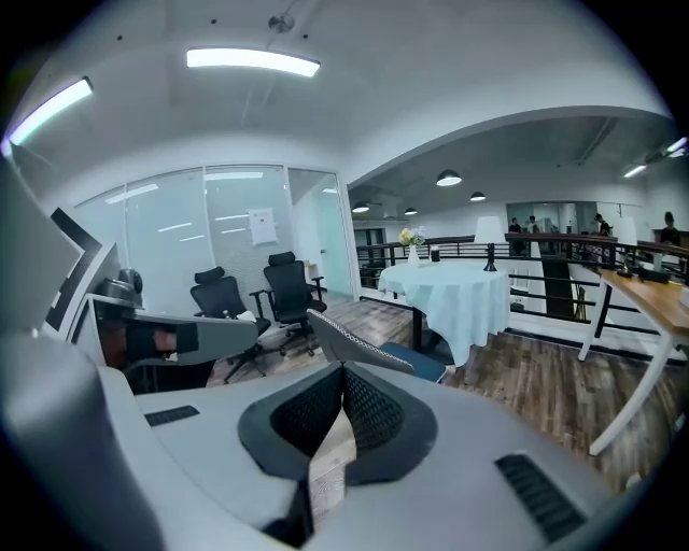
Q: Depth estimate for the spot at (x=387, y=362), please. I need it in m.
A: 0.375 m
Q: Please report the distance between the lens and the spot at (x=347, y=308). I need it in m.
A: 2.739 m
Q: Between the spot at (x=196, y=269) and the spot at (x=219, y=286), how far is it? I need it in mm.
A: 382 mm
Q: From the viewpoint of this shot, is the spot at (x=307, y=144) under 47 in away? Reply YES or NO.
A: NO
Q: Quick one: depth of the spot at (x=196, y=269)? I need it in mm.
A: 1489 mm
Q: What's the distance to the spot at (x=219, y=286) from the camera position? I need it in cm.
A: 153.2 cm
